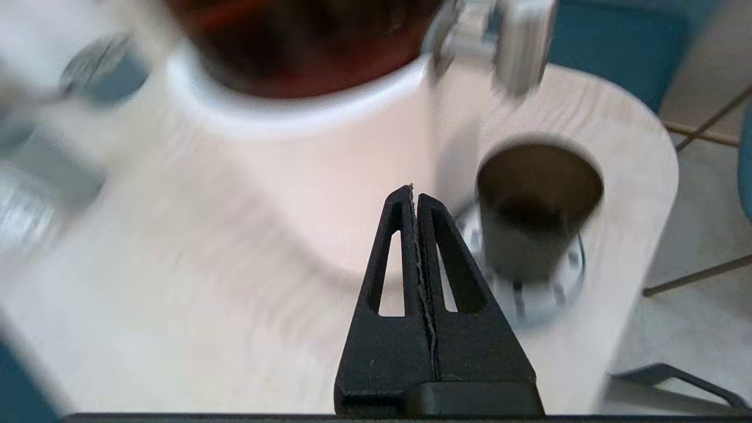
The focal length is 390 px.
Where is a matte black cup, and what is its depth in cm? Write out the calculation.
Pixel: (539, 183)
Endpoints: (487, 264), (564, 148)
Apparent size = √((564 - 487)² + (264 - 148)²) = 139 px
Real size ≈ 10.5 cm
Distance from the camera = focal length × real size / apparent size = 390 × 10.5 / 139 = 29.5 cm
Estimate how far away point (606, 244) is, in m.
0.374
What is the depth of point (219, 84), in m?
0.217
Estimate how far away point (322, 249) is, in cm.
34.6
